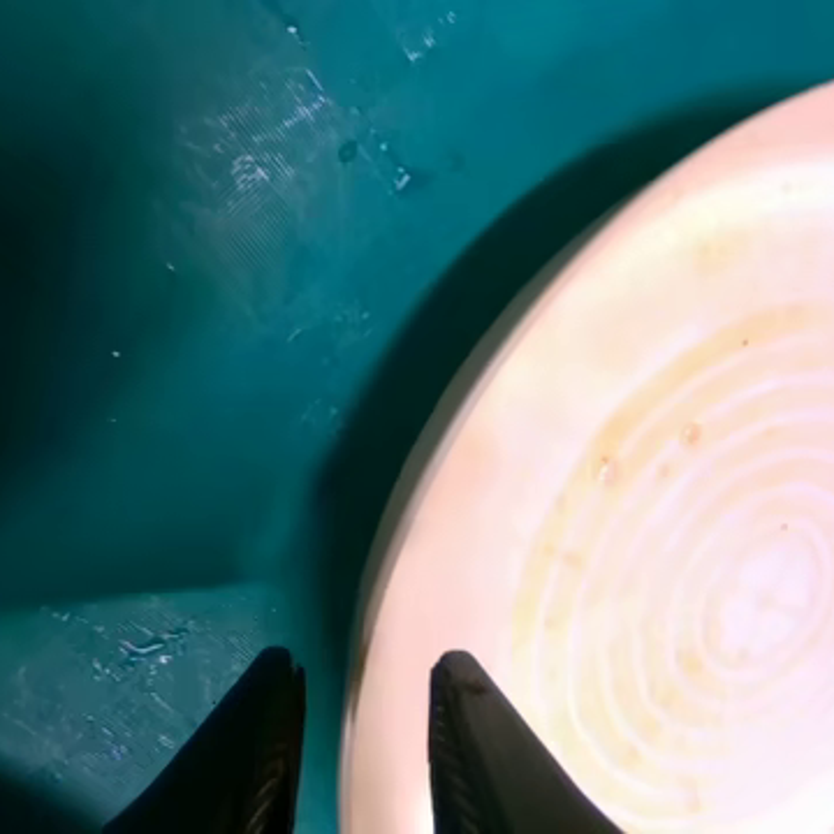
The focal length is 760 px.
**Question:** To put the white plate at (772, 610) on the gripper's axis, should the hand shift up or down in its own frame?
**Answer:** down

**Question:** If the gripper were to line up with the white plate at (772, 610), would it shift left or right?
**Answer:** right

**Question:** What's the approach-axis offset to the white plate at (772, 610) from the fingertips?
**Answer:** 44 millimeters

